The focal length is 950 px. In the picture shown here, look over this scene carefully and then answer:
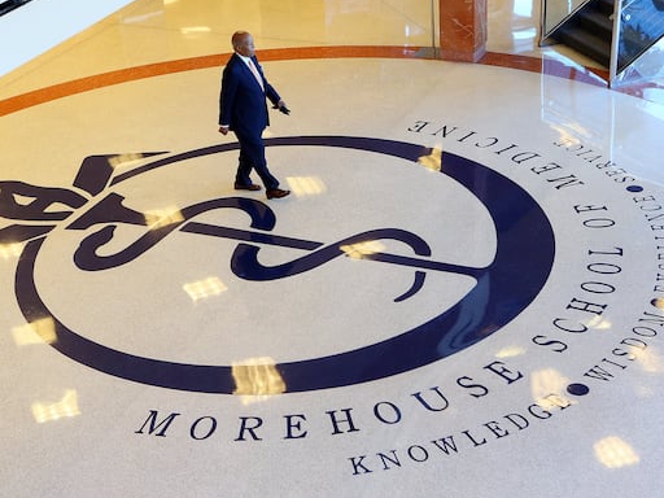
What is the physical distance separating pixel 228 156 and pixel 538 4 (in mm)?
5543

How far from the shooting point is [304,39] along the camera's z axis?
11834 millimetres

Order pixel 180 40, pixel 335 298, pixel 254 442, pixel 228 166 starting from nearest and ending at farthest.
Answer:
pixel 254 442 < pixel 335 298 < pixel 228 166 < pixel 180 40

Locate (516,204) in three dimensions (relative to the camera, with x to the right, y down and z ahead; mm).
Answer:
(1499, -363, 7705)

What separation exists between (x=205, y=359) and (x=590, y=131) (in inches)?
181

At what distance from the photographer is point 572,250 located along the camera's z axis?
700 centimetres

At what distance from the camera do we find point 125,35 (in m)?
12.4

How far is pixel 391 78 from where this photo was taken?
10399mm

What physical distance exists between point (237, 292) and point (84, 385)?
1358 millimetres

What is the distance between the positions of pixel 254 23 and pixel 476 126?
4.54m

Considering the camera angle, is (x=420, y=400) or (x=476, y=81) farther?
(x=476, y=81)

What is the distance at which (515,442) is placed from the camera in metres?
5.23

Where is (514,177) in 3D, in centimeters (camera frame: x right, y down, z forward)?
(156, -62, 813)

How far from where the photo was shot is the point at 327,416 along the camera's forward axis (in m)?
5.57

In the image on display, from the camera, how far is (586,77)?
10.2 meters

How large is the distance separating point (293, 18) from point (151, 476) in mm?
8570

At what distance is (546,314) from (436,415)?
4.21ft

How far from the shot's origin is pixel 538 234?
7.28 metres

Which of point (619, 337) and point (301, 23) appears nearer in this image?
point (619, 337)

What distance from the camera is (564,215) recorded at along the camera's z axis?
294 inches

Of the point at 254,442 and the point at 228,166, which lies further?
the point at 228,166

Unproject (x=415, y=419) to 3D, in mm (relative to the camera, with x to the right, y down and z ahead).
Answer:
(485, 988, 5496)

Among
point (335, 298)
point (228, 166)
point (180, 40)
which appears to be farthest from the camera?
point (180, 40)
